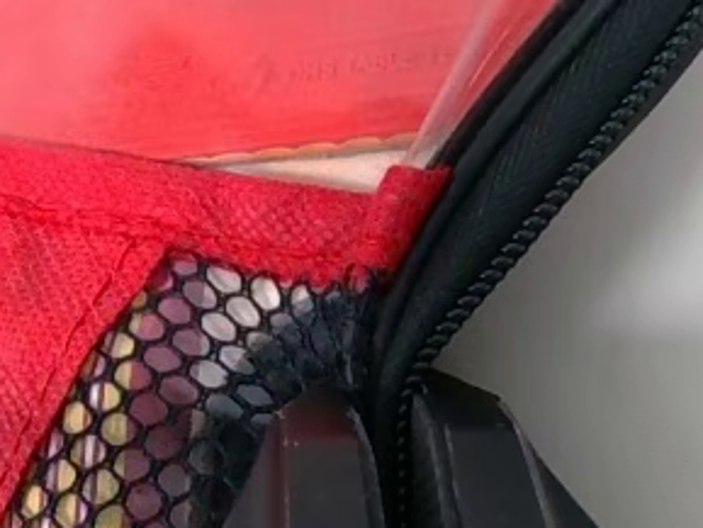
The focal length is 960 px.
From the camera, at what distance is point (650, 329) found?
103 mm

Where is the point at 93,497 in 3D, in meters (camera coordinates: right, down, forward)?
(-0.026, 0.024, 0.095)

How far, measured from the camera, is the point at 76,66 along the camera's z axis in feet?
0.401

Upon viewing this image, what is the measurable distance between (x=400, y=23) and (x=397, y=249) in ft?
0.095

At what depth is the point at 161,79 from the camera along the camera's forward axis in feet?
0.383

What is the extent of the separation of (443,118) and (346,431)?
31mm

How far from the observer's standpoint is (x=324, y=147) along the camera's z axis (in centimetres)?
10.7

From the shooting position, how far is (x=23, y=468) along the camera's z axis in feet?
0.325

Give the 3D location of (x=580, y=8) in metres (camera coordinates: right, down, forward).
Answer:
(0.019, -0.021, 0.082)

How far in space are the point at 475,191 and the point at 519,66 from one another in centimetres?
1.1

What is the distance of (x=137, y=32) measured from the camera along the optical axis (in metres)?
0.119

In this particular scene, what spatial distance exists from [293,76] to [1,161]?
0.036 m

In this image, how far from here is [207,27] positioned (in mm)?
115

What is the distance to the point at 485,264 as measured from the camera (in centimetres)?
8.7

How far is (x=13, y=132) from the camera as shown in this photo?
0.125 m

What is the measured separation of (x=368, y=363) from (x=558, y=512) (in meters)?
0.026

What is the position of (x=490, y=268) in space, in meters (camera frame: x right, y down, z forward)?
(0.012, 0.001, 0.088)

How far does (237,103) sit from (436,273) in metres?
0.038
